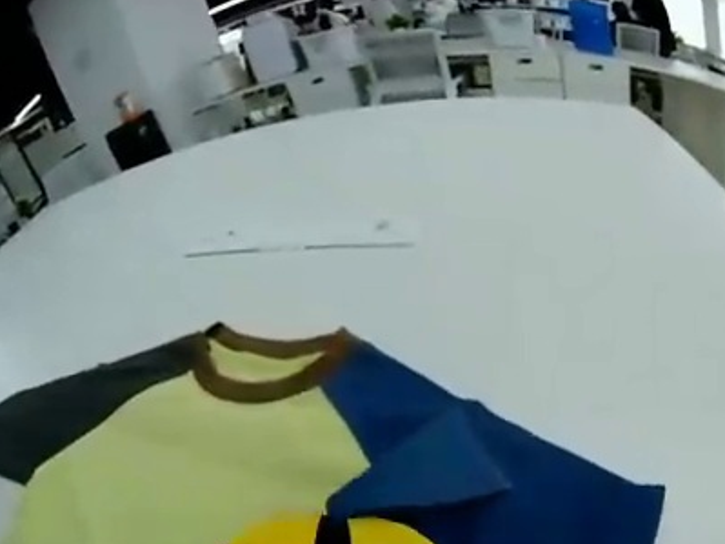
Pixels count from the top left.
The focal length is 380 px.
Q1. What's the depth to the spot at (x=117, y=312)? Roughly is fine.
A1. 16 in.

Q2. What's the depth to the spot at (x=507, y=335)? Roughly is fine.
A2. 10 in.

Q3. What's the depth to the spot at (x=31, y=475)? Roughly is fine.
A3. 9 in.

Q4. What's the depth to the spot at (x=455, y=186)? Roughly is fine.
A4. 18 in.

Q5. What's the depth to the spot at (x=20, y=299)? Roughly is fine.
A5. 22 in.

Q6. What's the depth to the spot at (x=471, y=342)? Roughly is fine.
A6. 10 in.

